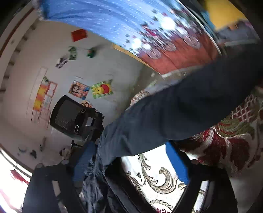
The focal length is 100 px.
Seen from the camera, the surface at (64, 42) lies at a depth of 1.34m.
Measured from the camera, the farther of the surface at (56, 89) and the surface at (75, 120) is the surface at (56, 89).
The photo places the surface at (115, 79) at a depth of 1.83m.
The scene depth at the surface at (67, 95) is 1.60m.
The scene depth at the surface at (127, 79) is 1.90m.
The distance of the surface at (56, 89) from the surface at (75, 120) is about 1.05m.
